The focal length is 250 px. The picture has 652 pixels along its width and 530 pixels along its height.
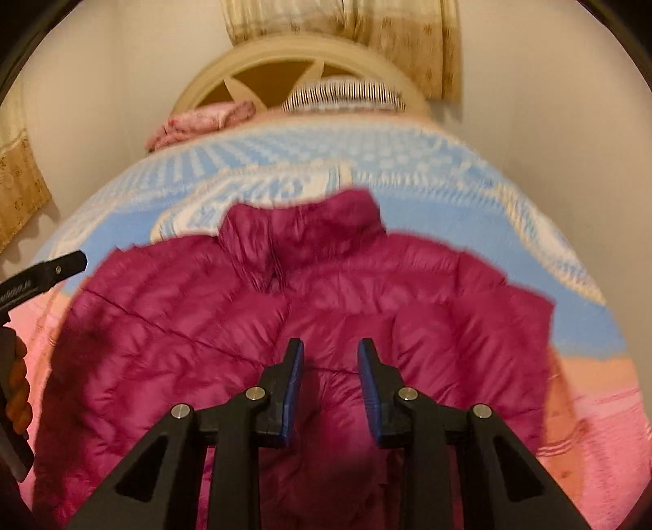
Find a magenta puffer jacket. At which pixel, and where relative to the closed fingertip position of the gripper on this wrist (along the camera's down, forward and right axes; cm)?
(294,326), offset (-0.6, 3.6, -2.4)

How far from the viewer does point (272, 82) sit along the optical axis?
1.152m

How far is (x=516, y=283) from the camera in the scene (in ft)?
0.709

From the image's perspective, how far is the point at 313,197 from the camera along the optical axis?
0.355 m

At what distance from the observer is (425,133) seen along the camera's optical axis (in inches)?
25.62

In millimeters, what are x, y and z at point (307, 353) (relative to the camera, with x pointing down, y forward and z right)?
(44, 147, -12)

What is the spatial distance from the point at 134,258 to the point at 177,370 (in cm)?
18.2

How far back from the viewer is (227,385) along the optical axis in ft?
0.402

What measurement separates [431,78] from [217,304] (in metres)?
1.635

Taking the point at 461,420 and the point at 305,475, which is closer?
the point at 461,420

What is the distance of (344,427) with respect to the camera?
0.112 meters

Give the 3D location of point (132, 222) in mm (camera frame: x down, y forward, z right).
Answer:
(-118, 381, -394)

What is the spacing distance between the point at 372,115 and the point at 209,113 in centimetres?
77.7

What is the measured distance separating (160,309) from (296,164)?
0.401 metres

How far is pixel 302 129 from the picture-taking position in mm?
730

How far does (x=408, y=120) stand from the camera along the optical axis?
0.819 metres

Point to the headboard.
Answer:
(302,61)

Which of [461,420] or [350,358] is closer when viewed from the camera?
[461,420]

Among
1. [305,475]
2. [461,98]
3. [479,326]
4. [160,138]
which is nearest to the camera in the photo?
[305,475]
